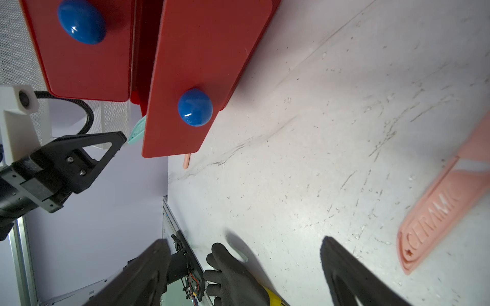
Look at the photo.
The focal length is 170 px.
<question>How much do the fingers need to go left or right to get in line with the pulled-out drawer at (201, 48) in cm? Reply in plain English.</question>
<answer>About 3.3 centimeters to the left.</answer>
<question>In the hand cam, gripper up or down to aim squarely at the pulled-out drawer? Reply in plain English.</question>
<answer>The answer is up.</answer>
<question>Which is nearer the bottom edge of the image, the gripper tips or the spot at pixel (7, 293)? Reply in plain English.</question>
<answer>The spot at pixel (7, 293) is nearer the bottom of the image than the gripper tips.</answer>
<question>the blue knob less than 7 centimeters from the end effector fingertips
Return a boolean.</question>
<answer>false</answer>
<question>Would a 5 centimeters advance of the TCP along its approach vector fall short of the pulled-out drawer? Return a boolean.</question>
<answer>true</answer>
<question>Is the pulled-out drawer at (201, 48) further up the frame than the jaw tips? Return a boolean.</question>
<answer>True.</answer>
